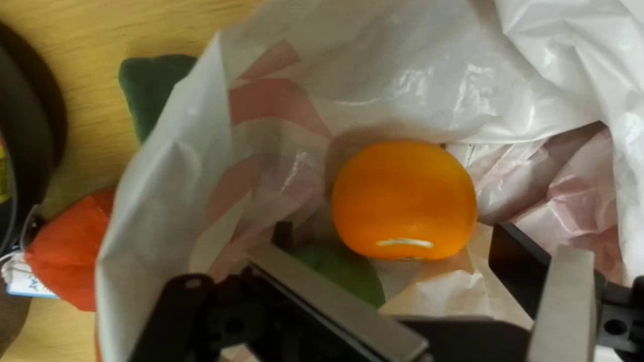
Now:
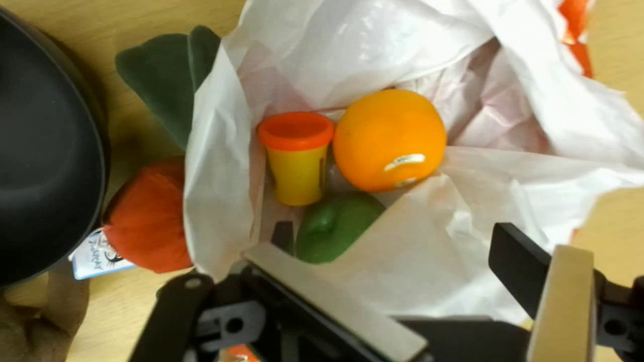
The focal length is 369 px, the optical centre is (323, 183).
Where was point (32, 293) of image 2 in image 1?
out of view
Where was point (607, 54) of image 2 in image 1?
out of view
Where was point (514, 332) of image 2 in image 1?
on the gripper
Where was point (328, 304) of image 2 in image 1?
on the gripper
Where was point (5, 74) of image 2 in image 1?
out of view
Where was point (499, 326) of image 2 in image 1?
on the gripper
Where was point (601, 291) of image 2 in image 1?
on the gripper
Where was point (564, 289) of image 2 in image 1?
on the gripper
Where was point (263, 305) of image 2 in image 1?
on the gripper
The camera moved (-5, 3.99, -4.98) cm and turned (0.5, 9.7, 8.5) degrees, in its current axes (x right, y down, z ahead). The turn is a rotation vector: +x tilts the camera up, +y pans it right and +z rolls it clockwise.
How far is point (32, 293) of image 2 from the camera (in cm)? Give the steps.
In image 1: out of view, so can't triangulate
Depth by eye: about 27.4 cm
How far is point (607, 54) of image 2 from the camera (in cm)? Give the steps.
In image 1: out of view, so can't triangulate
Depth by eye: about 29.9 cm
